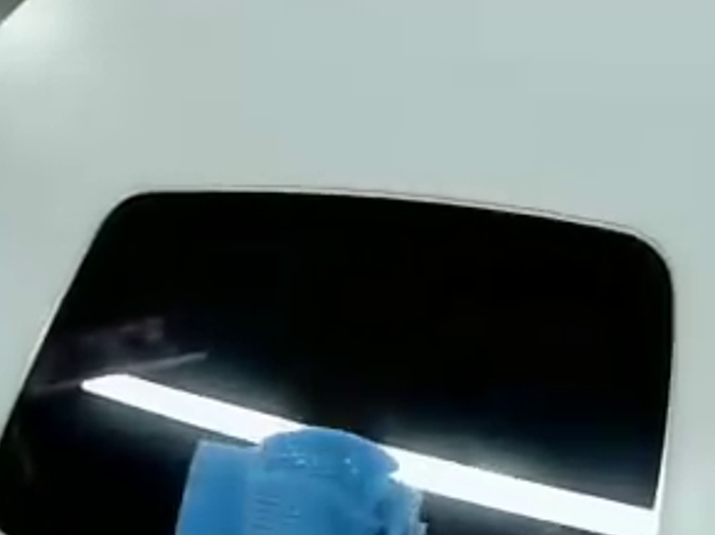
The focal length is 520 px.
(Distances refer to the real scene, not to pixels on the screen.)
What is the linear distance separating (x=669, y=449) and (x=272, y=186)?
173 mm

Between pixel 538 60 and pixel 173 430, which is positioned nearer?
pixel 173 430

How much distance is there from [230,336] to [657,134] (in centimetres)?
19.0

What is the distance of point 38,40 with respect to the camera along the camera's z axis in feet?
1.503

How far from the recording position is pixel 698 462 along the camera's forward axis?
11.9 centimetres

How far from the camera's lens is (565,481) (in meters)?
0.120

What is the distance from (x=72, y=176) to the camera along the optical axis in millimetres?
262

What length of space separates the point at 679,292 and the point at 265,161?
170 millimetres

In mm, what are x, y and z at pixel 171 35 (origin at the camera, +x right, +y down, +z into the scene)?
(-123, -174, 333)

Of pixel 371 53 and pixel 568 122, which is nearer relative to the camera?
pixel 568 122

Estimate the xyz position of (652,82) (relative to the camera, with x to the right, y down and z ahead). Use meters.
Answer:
(0.141, -0.095, 0.208)

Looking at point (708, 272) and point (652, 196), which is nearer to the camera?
point (708, 272)

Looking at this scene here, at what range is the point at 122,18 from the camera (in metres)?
0.393

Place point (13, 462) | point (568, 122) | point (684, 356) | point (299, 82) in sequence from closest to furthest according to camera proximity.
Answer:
1. point (684, 356)
2. point (13, 462)
3. point (568, 122)
4. point (299, 82)

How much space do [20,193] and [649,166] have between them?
0.332m

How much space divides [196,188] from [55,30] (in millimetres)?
412

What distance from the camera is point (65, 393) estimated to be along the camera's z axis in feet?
0.562

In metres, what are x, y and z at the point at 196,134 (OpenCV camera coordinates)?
(-0.078, -0.070, 0.248)

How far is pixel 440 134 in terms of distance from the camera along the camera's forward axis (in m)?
0.208

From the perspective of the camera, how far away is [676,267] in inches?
6.08

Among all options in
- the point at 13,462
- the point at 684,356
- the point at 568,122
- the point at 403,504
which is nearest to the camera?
the point at 403,504

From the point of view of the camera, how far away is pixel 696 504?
113 mm

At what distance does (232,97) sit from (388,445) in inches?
7.84
